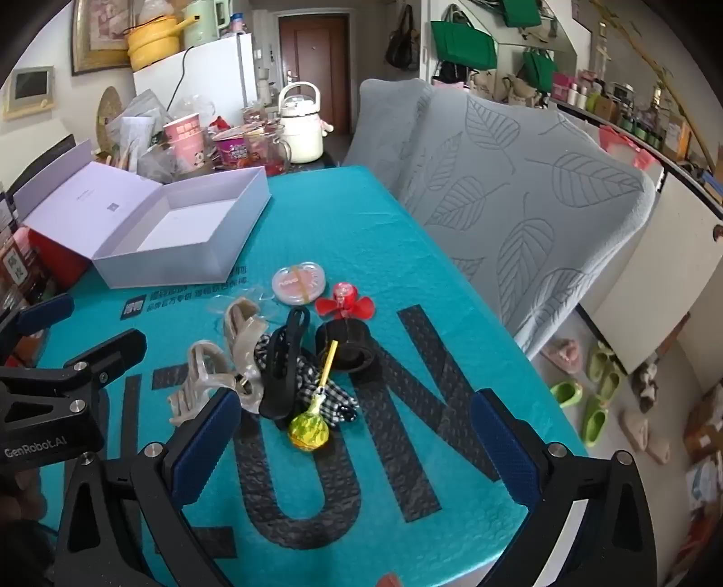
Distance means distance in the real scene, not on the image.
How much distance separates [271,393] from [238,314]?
5.8 cm

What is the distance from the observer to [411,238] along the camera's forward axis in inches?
13.04

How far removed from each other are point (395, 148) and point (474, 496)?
775 mm

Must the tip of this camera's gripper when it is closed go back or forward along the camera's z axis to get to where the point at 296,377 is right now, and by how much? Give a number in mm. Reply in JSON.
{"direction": "forward", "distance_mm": 55}

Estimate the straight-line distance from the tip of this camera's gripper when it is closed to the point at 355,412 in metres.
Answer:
0.063

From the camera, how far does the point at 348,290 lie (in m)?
0.244

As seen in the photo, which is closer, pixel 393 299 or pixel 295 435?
pixel 295 435

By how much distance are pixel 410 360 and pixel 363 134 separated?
0.885m

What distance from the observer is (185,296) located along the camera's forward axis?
28.2 centimetres

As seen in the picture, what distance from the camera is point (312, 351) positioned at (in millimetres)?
234

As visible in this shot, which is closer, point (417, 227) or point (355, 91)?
point (417, 227)

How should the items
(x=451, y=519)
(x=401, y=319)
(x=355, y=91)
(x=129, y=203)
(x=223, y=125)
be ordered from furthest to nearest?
(x=355, y=91) → (x=223, y=125) → (x=129, y=203) → (x=401, y=319) → (x=451, y=519)

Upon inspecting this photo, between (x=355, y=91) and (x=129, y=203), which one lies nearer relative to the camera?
(x=129, y=203)

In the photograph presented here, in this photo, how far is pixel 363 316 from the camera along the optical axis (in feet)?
0.838

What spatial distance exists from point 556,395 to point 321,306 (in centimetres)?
117.3

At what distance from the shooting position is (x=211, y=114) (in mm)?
635

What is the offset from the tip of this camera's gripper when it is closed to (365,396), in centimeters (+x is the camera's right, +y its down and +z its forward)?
(0.6, 3.1, 7.6)

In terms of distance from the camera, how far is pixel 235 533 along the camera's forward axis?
0.424ft

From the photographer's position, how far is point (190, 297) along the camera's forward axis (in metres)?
0.281

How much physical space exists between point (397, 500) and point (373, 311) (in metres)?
0.164

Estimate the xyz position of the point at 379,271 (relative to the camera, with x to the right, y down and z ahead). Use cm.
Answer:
(2.6, -4.0, 29.8)

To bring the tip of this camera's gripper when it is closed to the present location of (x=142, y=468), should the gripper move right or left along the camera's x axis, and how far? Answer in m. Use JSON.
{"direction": "left", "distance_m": 0.061}

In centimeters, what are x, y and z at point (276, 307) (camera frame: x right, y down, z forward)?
(-7.8, -0.1, 26.6)

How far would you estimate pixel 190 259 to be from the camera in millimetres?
269

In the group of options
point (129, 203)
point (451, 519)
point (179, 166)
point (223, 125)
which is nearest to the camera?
point (451, 519)

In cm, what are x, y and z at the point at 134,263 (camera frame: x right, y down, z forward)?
(-28.0, -5.7, 26.7)

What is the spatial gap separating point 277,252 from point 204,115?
71.4 cm
